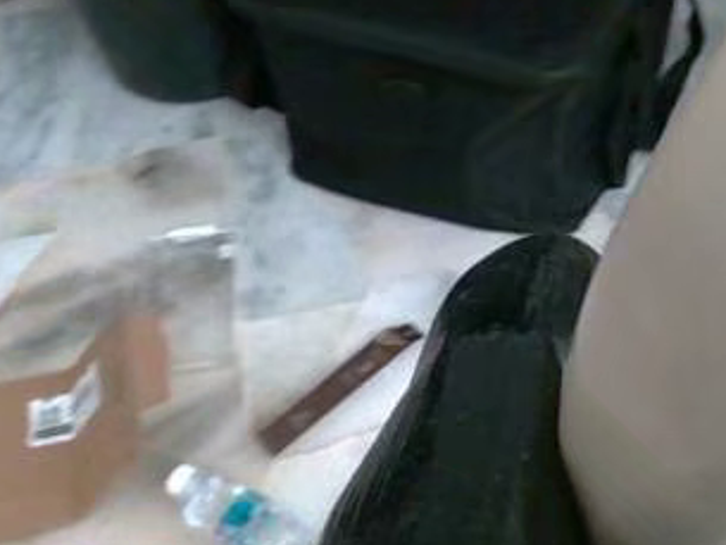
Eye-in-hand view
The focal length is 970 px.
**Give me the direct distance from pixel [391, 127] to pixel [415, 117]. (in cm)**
Approx. 3.4 cm.

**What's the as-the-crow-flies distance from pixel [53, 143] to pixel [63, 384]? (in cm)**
Approx. 35.3 cm.

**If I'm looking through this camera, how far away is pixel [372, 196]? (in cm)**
Approx. 104.8 cm.

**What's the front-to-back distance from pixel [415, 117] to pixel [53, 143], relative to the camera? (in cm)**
Approx. 26.5 cm.

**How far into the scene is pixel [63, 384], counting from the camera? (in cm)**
Approx. 95.6 cm.

